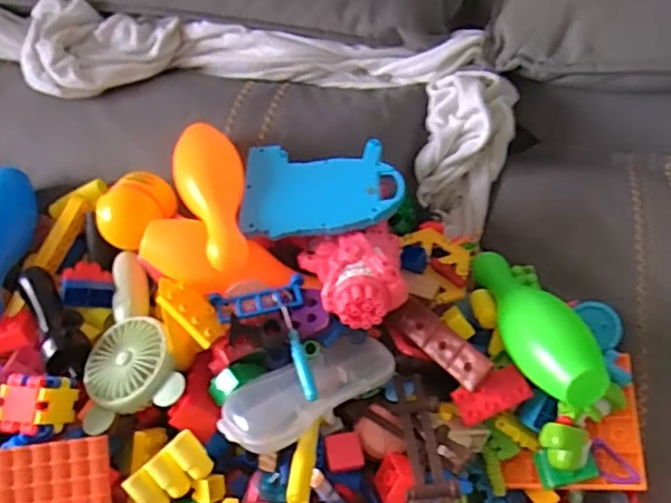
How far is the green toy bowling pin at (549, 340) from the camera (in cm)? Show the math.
Edge pixels: (471, 261), (605, 394)
Physical size: about 17.2 cm
Size in the image = sqrt((605 - 471)^2 + (394 - 261)^2) = 189 px
Focal length: about 640 px
Depth = focal length * physical size / size in the image = 640 * 17.2 / 189 = 58.2 cm
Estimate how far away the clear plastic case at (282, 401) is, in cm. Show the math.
Edge pixels: (224, 436), (391, 352)
Physical size: about 16.4 cm
Size in the image = sqrt((391 - 224)^2 + (436 - 352)^2) = 187 px
Depth = focal length * physical size / size in the image = 640 * 16.4 / 187 = 56.1 cm
